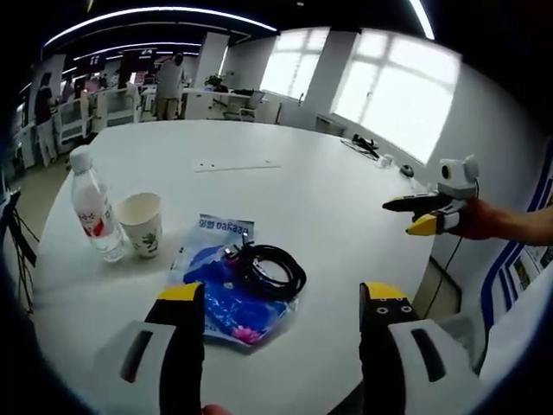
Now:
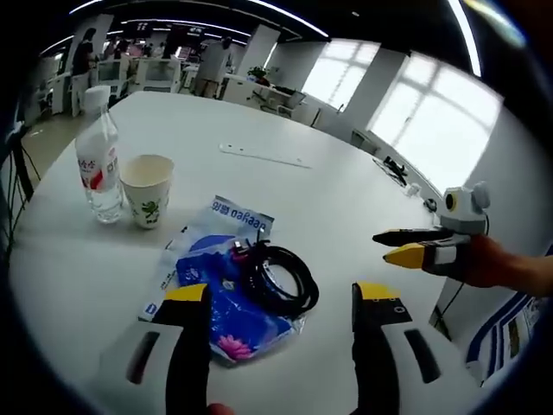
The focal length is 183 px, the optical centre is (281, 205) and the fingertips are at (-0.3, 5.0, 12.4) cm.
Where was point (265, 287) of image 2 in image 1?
[259, 280]
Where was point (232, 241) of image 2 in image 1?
[223, 249]
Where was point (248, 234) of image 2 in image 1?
[234, 240]
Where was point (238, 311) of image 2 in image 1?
[242, 304]
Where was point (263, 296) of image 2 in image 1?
[260, 288]
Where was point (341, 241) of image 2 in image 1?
[320, 227]
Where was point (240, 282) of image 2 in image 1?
[237, 281]
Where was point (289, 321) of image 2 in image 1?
[286, 303]
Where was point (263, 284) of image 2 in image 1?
[257, 278]
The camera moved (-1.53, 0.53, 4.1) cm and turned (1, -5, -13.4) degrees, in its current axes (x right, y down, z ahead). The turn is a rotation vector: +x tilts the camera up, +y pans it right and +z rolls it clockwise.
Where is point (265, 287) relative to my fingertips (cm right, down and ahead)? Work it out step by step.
In image 1: (259, 280)
Lens distortion: small
With the camera's turn undone = (259, 280) rotated by (-1, 5, 13.4) degrees = (258, 278)
Shift in y = 278 - 287 = -9 px, too small to triangulate
Depth by eye ≈ 19.1 cm
Right of the camera ≈ -1.8 cm
Down from the camera ≈ 9.2 cm
From the fingertips = (right, down, depth) - fingertips = (-1.8, 9.2, 19.1) - (-0.3, 5.0, 12.4) = (-1.5, 4.2, 6.7) cm
Would closing now pinch that exact spot? no
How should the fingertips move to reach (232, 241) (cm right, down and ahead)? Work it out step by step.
In image 1: (223, 249)
Lens distortion: small
With the camera's turn undone = (223, 249) rotated by (-1, 5, 13.4) degrees = (231, 239)
Shift in y = 239 - 241 = -2 px, too small to triangulate
Depth by eye ≈ 20.5 cm
Right of the camera ≈ -5.7 cm
Down from the camera ≈ 4.2 cm
From the fingertips = (right, down, depth) - fingertips = (-5.7, 4.2, 20.5) - (-0.3, 5.0, 12.4) = (-5.4, -0.8, 8.1) cm
Would closing now pinch that exact spot? no
